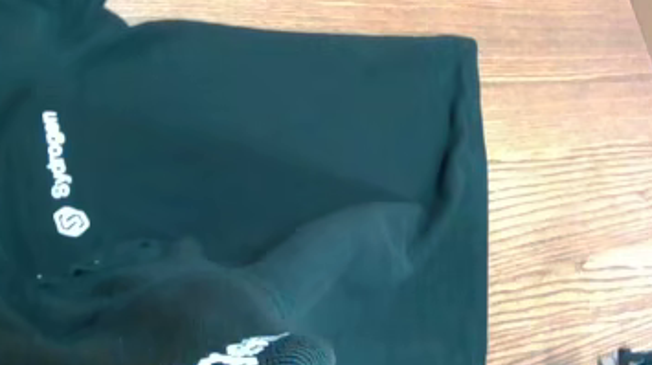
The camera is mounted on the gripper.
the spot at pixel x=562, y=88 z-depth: 73cm
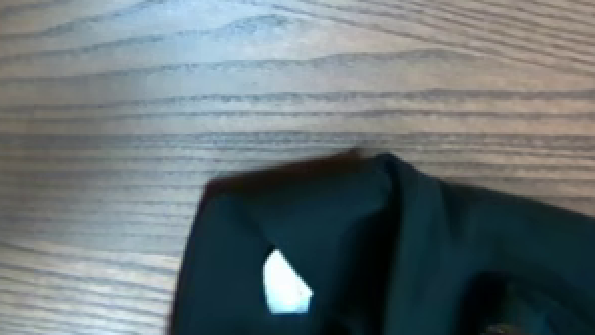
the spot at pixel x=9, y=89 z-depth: 26cm
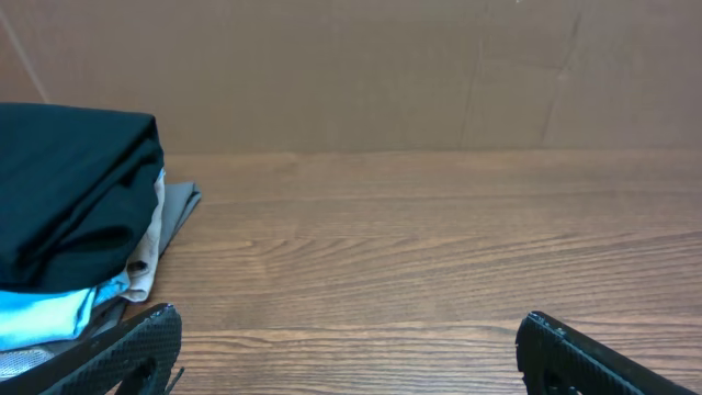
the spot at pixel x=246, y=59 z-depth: 53cm
